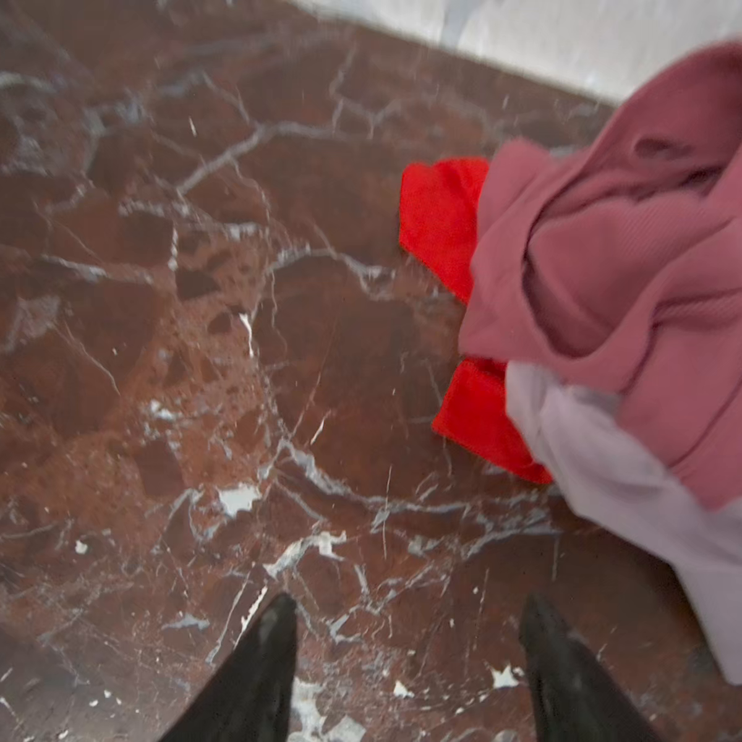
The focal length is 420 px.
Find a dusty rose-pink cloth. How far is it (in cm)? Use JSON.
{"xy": [702, 266], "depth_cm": 13.9}
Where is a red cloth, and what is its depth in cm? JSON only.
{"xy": [439, 191], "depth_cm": 28.7}
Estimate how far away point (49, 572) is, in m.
0.21
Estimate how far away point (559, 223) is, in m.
0.18
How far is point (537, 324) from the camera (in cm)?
18.7
